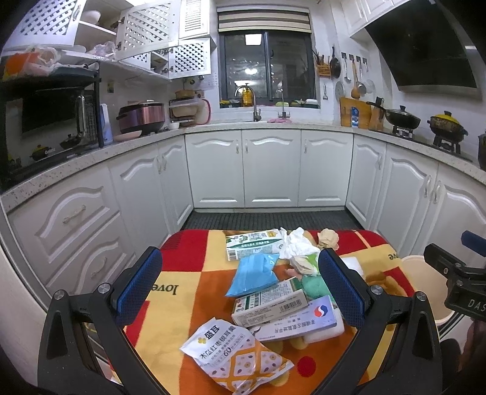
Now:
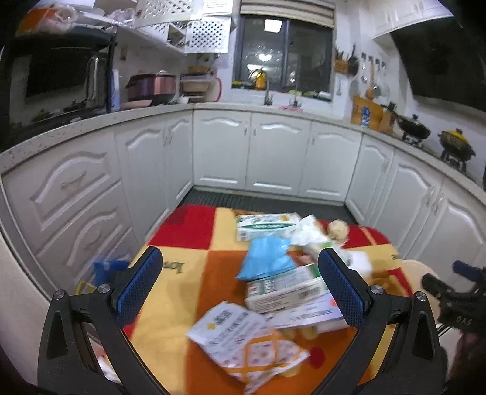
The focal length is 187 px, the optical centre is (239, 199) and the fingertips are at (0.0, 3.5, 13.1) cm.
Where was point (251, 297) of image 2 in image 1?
[237, 312]
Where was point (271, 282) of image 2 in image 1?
[256, 297]
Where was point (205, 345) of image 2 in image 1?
[197, 358]
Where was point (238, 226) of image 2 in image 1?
[227, 246]
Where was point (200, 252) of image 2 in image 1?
[193, 274]
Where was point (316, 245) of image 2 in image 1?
[301, 258]
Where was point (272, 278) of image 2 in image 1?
[257, 294]
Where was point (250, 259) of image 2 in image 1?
[238, 277]
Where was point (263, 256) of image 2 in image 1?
[249, 273]
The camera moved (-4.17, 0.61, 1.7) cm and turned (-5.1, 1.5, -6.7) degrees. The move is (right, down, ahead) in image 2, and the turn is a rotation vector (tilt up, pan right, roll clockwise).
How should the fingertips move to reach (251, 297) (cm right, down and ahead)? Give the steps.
Match in image 1: (237, 312)
Lens distortion: too large to triangulate
Estimated depth ≈ 21.5 cm
Right of the camera ≈ 1.6 cm
Down from the camera ≈ 12.3 cm
From the fingertips = (right, down, depth) − fingertips = (1.6, 12.3, 21.5) − (0.0, 3.5, 13.1) = (1.6, 8.8, 8.4) cm
Between the fingers? no
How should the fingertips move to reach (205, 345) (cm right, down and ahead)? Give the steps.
Match in image 1: (197, 358)
Lens distortion: too large to triangulate
Estimated depth ≈ 16.8 cm
Right of the camera ≈ -4.0 cm
Down from the camera ≈ 17.1 cm
From the fingertips = (right, down, depth) − fingertips = (-4.0, 17.1, 16.8) − (0.0, 3.5, 13.1) = (-4.0, 13.6, 3.7) cm
Between the fingers? no
